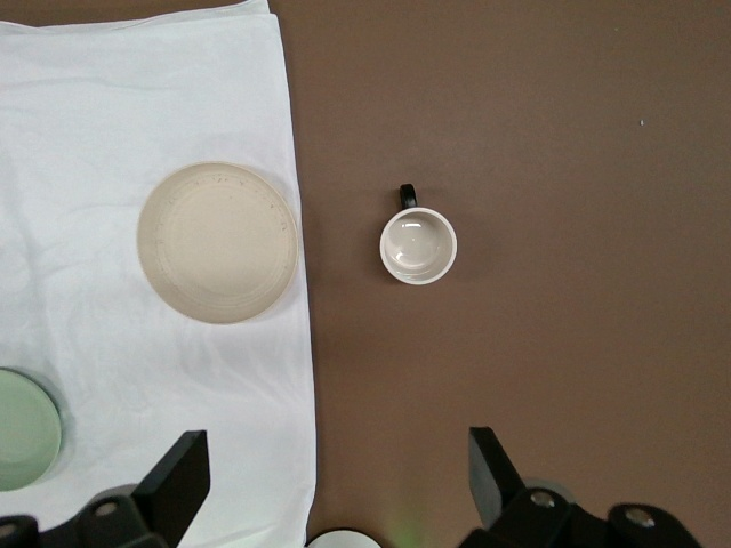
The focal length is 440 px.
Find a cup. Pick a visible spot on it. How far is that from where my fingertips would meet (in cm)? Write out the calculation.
Where the fingertips would meet: pixel (339, 436), depth: about 16.4 cm
Cup: pixel (417, 239), depth: about 62.1 cm
Forward = object depth - fingertip depth = 62.1 - 16.4 = 45.7 cm
Right of the fingertips: about 8.0 cm
Down from the fingertips: about -11.1 cm
Straight-line distance = sqrt(forward^2 + right^2 + down^2) = sqrt(45.7^2 + 8.0^2 + (-11.1)^2) = 47.7 cm
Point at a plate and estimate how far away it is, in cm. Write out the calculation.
Position in the image: (217, 231)
Edges: (159, 185), (275, 300)
Apparent span = sqrt((275 - 159)^2 + (300 - 185)^2) = 163 px
True span: about 22.4 cm
Depth = focal length * true span / apparent span = 440 * 22.4 / 163 = 60.5 cm
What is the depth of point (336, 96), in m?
0.60
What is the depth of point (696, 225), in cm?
61.3
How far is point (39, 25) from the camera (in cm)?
59.3
